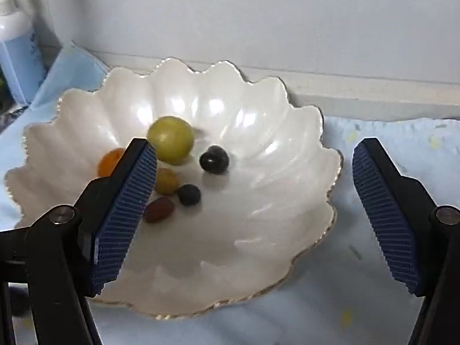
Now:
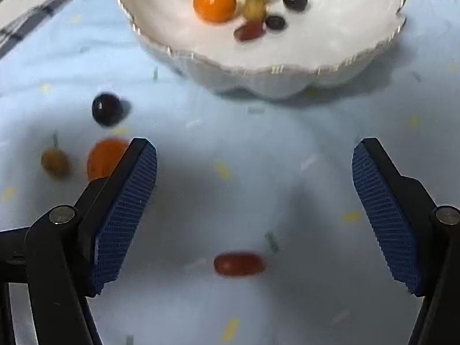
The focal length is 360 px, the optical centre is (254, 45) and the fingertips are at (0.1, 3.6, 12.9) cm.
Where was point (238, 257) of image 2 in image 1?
out of view
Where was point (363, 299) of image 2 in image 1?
out of view
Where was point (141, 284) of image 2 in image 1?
out of view
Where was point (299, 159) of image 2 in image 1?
out of view
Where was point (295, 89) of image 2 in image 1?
[206, 305]
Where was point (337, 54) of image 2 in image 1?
[257, 245]
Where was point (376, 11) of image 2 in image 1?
[306, 181]
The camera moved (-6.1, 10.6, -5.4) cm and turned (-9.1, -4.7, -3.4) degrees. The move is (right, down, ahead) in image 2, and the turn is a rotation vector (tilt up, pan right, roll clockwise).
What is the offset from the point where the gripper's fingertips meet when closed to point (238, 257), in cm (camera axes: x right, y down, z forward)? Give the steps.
Same point in image 1: out of view, so can't triangulate
Depth ≈ 18.8 cm
Right of the camera ≈ -1.0 cm
Down from the camera ≈ 12.6 cm
Offset = (right, down, depth) − fingertips = (-1.0, 12.6, 18.8) − (0.1, 3.6, 12.9) = (-1.1, 9.0, 5.9) cm
Between the fingers? no
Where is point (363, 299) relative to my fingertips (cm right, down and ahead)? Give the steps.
Same point in image 1: out of view, so can't triangulate
Depth ≈ 17.0 cm
Right of the camera ≈ 6.6 cm
Down from the camera ≈ 15.3 cm
Offset = (right, down, depth) − fingertips = (6.6, 15.3, 17.0) − (0.1, 3.6, 12.9) = (6.5, 11.7, 4.1) cm
Between the fingers? no
